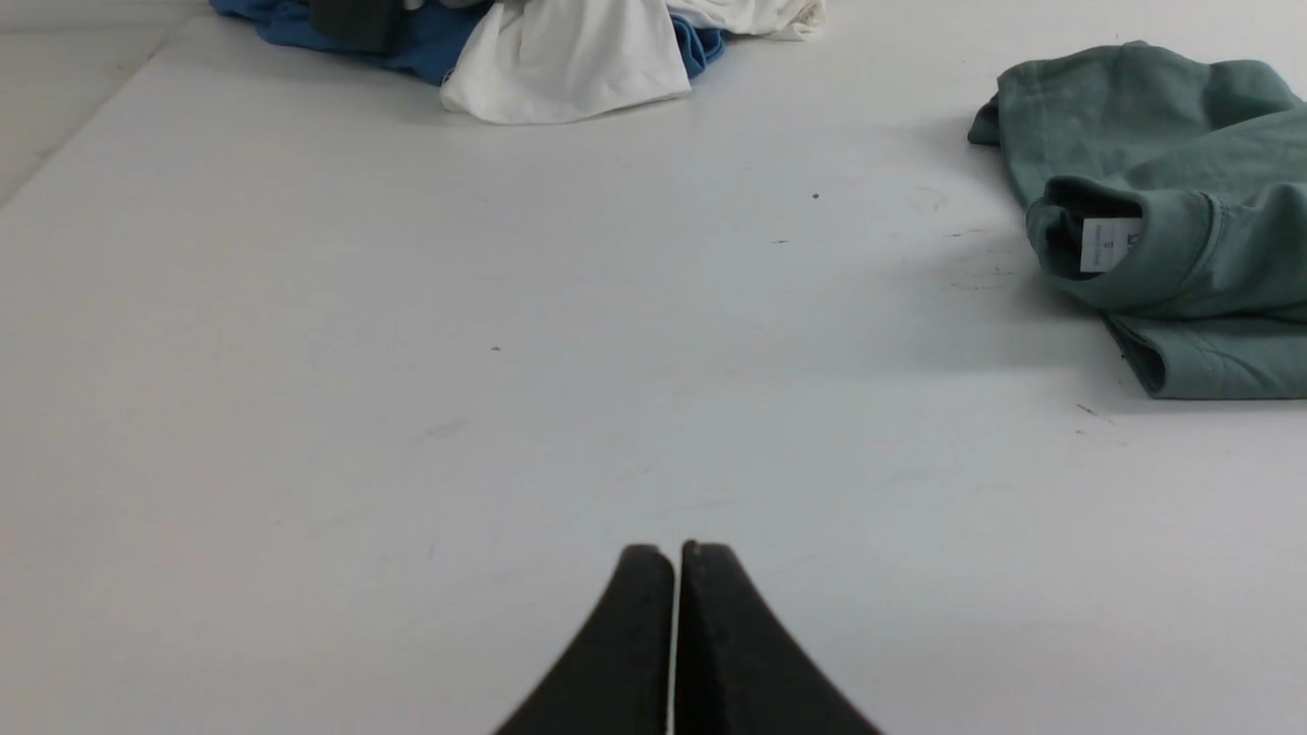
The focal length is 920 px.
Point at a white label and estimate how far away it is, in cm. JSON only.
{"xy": [1109, 243], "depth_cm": 33.9}
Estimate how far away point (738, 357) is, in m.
0.361
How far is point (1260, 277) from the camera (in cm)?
32.9
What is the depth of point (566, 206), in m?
0.456
